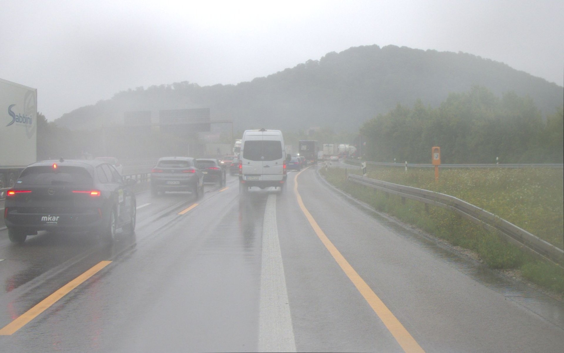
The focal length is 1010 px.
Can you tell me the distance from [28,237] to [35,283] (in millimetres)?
974

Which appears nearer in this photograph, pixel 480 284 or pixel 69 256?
pixel 480 284

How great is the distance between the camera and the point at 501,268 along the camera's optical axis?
14087mm

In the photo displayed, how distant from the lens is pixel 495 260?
1420cm

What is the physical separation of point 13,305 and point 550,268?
1039 cm

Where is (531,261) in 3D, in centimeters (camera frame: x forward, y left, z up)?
(1412, -353, -124)

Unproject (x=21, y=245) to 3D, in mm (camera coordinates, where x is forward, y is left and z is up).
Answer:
(16503, 4246, -1175)

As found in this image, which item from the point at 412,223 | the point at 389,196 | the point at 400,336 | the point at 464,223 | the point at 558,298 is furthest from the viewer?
the point at 389,196

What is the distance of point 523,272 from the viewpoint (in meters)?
13.8

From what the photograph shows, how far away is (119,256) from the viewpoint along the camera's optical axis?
1625cm

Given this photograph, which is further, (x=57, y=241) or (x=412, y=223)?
(x=412, y=223)

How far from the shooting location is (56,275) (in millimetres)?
16144

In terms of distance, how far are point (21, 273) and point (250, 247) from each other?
24.5 metres

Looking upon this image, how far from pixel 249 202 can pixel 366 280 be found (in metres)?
27.9

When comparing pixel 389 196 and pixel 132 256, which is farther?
pixel 389 196

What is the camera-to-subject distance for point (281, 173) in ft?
132

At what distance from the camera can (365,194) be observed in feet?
127

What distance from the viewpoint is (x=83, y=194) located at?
16.1 m

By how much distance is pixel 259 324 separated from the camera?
9.07 meters

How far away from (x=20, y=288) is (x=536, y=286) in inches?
319

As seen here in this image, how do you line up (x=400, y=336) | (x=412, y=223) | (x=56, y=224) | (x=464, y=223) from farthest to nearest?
(x=412, y=223) > (x=464, y=223) > (x=56, y=224) > (x=400, y=336)

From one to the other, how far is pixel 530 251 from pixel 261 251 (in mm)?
26366

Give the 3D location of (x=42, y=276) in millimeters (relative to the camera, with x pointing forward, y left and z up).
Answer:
(16071, 3796, -1631)
